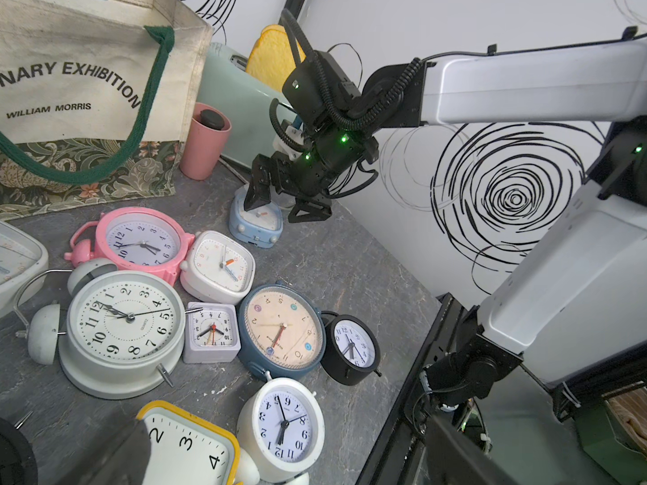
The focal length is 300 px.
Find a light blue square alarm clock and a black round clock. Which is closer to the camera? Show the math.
Light blue square alarm clock: pixel (256, 226), depth ~ 49.6 cm
Black round clock: pixel (351, 356), depth ~ 41.5 cm
Compare the depths: 41.5 < 49.6
Answer: black round clock
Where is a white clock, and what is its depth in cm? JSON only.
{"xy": [217, 269], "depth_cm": 40.5}
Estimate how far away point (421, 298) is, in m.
0.661
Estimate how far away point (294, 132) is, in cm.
46.6
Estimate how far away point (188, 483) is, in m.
0.250
